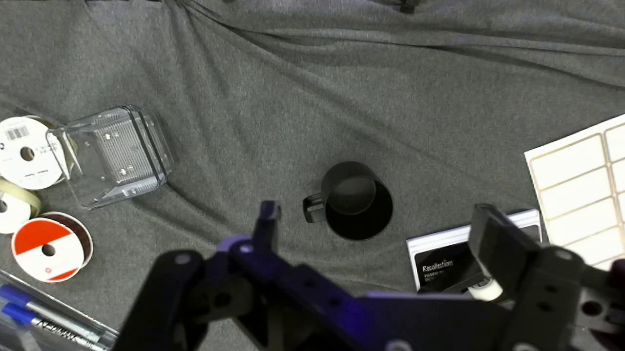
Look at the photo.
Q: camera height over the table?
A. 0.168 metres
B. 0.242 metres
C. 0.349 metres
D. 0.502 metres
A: D
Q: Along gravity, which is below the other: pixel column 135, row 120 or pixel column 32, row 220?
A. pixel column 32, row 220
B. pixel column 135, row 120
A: A
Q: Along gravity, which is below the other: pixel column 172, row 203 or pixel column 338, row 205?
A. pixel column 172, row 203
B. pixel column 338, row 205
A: A
